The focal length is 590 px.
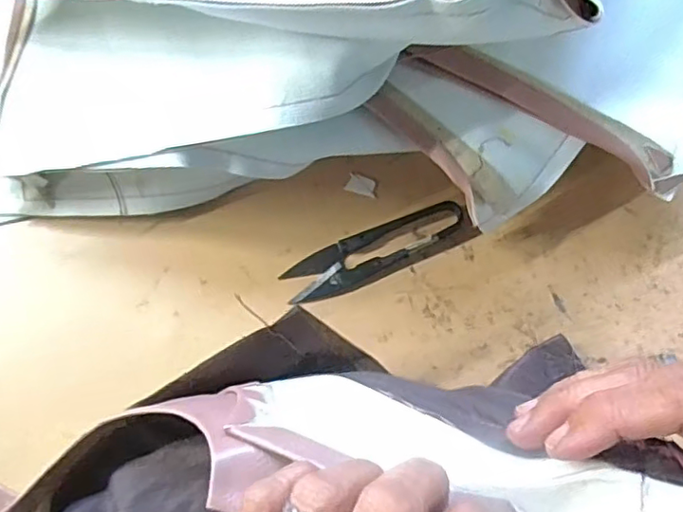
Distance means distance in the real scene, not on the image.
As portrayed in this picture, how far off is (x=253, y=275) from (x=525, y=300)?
0.466 ft

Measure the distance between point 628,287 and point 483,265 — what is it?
7.7 centimetres

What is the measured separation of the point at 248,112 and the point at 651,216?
0.218 meters

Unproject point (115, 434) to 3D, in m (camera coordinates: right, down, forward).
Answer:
(-0.100, 0.079, 0.266)

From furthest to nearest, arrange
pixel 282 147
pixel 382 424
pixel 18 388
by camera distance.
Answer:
pixel 18 388 → pixel 282 147 → pixel 382 424

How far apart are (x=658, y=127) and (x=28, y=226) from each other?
0.329 metres

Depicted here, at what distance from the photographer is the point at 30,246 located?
324mm

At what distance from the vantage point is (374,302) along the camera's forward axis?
1.006ft

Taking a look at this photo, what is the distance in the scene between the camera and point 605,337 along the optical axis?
11.75 inches

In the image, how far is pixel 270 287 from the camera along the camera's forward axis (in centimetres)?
31.0

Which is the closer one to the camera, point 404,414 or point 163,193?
point 404,414

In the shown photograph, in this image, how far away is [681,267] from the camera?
1.006 feet

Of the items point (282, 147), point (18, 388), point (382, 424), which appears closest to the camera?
point (382, 424)

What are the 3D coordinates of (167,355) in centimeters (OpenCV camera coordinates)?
(-8.8, 5.0, 30.4)

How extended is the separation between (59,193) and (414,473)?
243 millimetres

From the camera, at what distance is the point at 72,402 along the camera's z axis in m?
0.302

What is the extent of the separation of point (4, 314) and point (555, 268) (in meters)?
0.291

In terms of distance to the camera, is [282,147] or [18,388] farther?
[18,388]

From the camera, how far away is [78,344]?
0.310 meters

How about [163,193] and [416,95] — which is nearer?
[416,95]

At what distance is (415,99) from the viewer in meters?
0.277

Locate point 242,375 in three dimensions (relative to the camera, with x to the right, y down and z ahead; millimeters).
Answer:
(-43, 52, 261)

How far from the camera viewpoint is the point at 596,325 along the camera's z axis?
300 millimetres
